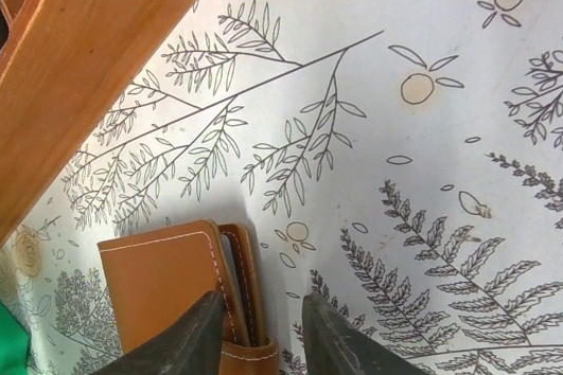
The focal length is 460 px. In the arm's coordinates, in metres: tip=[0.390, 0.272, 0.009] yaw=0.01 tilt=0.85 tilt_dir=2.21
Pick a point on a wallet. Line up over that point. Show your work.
Wallet: at (170, 264)
Where the gripper would land: (283, 294)
Offset right in the picture ≈ -0.036 m
Offset up in the picture ≈ 0.009 m
Picture right, in the arm's axes = (cos(yaw), sin(yaw)) = (cos(0.01), sin(0.01)) = (1.000, 0.010)
Picture up, in the arm's axes = (-sin(yaw), cos(yaw)) = (-0.010, 1.000)
Move = offset right * picture right + offset up * picture up = -0.036 * (1.000, 0.010) + 0.009 * (-0.010, 1.000) = (-0.036, 0.009) m
Goal = tip + move = (0.390, 0.272) + (-0.036, 0.009) = (0.354, 0.281) m
Distance to move = sqrt((-0.036)^2 + 0.009^2) = 0.037 m
Lined up already (within 0.02 m)? 0.037 >= 0.02, so no
